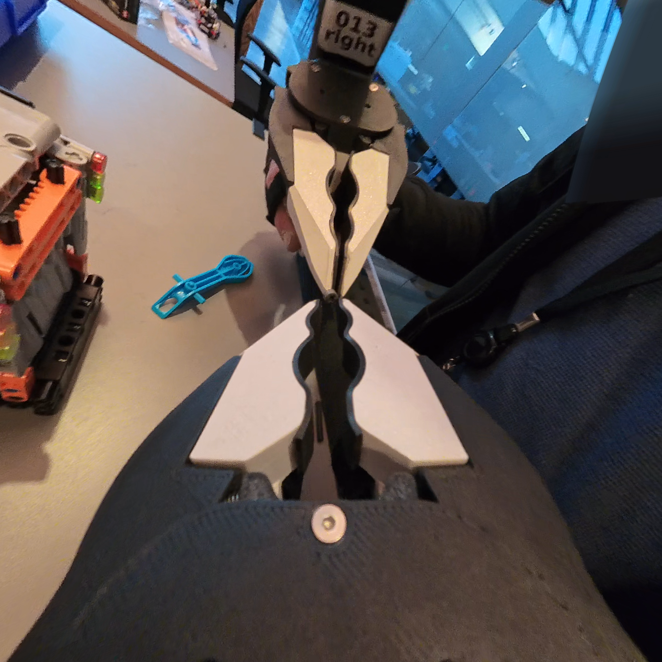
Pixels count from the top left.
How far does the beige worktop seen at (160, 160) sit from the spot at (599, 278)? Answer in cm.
38.3
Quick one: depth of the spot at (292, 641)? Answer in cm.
3.8
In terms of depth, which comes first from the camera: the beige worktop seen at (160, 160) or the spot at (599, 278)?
spot at (599, 278)
